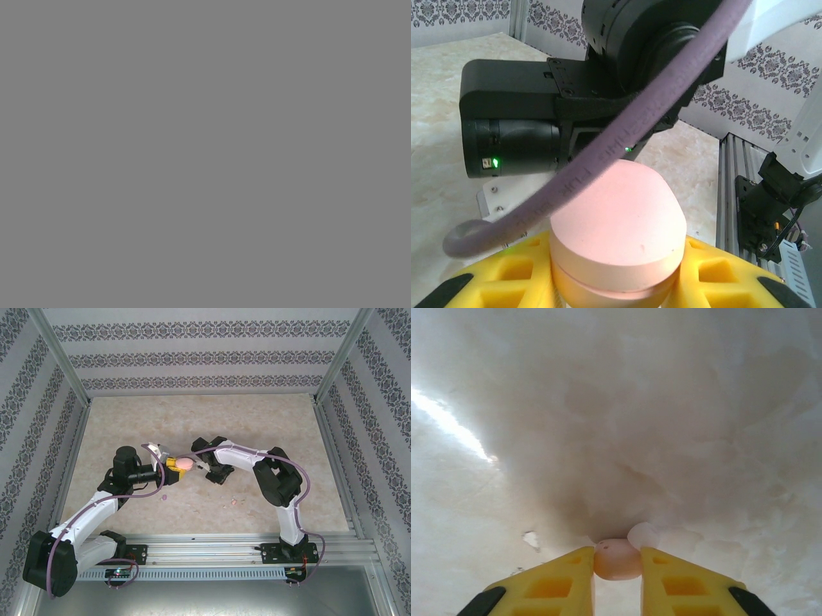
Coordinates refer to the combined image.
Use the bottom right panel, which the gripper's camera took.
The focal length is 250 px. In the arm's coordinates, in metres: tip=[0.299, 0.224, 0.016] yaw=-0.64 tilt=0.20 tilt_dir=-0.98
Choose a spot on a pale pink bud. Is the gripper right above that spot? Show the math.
Pale pink bud: pixel (616, 562)
Spot straight below the gripper: (618, 559)
Error right in the image ≈ -0.002 m
Error up in the image ≈ 0.002 m
Image right, in the arm's axes = (cos(yaw), sin(yaw)) = (cos(-0.64), sin(-0.64)) = (0.802, -0.597)
Image up, in the arm's axes = (-sin(yaw), cos(yaw)) = (0.597, 0.802)
Move = error right × image right + error up × image up = -0.002 × (0.802, -0.597) + 0.002 × (0.597, 0.802) = (0.000, 0.003) m
Target = tip + move = (0.299, 0.224) + (0.000, 0.003) = (0.299, 0.227) m
Distance to move = √(0.000² + 0.003²) = 0.003 m
Lined up (within 0.02 m)? 0.003 < 0.02, so yes
